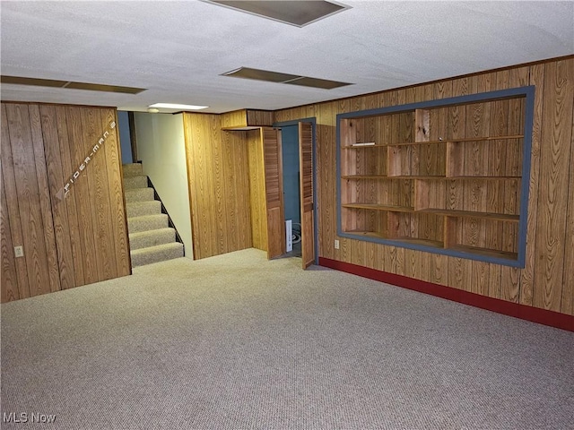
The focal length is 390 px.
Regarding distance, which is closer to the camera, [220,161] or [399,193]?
[399,193]

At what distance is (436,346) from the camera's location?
9.80 ft

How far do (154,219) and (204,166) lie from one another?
1.20 metres

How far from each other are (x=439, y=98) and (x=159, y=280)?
12.2 ft

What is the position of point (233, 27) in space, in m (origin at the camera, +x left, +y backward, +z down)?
(0.27, -2.00, -0.96)

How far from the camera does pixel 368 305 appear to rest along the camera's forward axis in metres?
3.82

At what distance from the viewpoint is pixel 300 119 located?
5.23 metres

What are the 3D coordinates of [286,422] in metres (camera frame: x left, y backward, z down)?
(0.00, -2.20, 1.16)

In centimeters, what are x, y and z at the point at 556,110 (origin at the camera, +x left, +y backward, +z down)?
(-209, -304, -81)

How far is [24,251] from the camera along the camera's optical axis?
4.30 m

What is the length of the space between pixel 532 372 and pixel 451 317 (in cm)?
91

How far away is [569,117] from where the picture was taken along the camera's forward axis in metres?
2.99

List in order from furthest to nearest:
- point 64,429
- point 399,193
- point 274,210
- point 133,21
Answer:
point 274,210
point 399,193
point 64,429
point 133,21

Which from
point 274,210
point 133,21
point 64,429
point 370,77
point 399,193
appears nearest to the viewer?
point 133,21

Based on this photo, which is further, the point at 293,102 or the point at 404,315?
the point at 293,102

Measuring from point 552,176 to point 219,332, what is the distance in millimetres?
2990

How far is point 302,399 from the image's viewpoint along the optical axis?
240 centimetres

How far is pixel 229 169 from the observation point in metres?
6.01

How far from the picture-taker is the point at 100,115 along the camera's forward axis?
468 centimetres

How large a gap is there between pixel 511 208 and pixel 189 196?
4000 mm

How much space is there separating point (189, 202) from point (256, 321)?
104 inches

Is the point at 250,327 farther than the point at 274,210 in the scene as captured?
No

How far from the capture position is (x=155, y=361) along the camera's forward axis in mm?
2902
